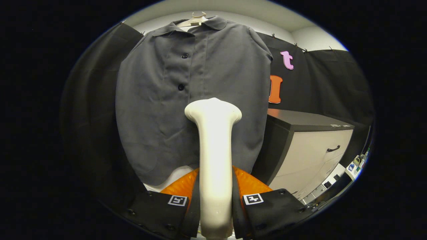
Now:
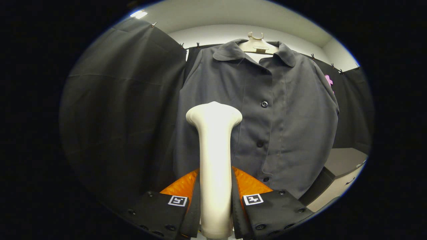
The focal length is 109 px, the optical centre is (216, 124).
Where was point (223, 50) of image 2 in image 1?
[162, 29]
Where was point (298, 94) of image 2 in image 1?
[220, 46]
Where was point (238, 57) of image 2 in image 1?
[170, 30]
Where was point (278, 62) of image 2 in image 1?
[206, 28]
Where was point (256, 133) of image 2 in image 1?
[176, 79]
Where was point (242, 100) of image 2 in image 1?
[165, 56]
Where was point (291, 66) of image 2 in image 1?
[218, 29]
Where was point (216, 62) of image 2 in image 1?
[153, 37]
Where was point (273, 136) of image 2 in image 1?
[192, 79]
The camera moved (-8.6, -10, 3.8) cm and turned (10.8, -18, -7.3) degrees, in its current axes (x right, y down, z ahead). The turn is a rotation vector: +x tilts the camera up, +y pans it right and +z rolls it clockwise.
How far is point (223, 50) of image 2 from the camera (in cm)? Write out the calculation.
Same point in image 1: (162, 29)
Lens distortion: too large to triangulate
Depth by eye ≈ 25.3 cm
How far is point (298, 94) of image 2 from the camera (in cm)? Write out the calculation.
Same point in image 1: (220, 46)
Lens distortion: too large to triangulate
Depth by eye ≈ 19.7 cm
